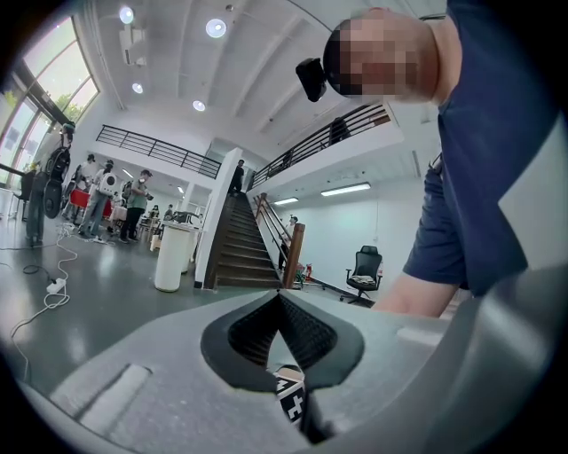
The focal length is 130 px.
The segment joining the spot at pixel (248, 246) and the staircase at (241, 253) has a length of 0.30 metres.
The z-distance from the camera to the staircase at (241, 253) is 2.64 metres.
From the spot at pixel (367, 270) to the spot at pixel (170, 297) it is 3.08 metres.
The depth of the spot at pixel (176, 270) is 1.23 metres.
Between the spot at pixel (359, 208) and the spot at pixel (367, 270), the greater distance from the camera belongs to the spot at pixel (359, 208).
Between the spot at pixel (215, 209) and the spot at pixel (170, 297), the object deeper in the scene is the spot at pixel (215, 209).
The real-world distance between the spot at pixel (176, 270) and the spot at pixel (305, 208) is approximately 3.92 metres.
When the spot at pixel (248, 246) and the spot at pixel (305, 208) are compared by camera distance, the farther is the spot at pixel (305, 208).
